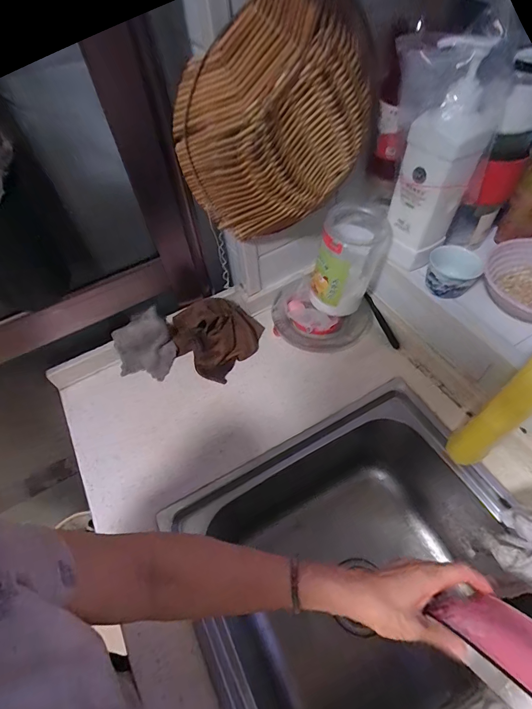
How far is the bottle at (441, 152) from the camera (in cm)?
51.0
